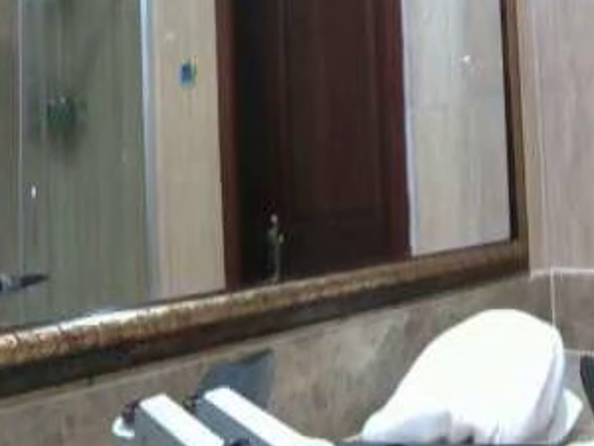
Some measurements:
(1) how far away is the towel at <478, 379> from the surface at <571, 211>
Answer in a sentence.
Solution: The towel at <478, 379> lies at a distance from the surface at <571, 211> of about 1.7ft.
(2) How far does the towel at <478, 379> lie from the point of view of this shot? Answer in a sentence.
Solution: Seen from the camera, the towel at <478, 379> lies at a depth of 2.5ft.
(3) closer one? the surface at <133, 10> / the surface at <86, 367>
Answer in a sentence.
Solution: Of the surface at <133, 10> and the surface at <86, 367>, the shallower in depth is the surface at <86, 367>.
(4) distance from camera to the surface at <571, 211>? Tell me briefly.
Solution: The surface at <571, 211> sits 3.8ft from the camera.
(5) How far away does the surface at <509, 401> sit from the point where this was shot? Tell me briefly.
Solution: The surface at <509, 401> sits 2.4ft from the camera.
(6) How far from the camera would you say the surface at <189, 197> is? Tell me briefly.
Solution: From the lens, the surface at <189, 197> is about 7.0ft away.
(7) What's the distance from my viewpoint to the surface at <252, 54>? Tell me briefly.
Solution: The surface at <252, 54> sits 6.5ft from the camera.
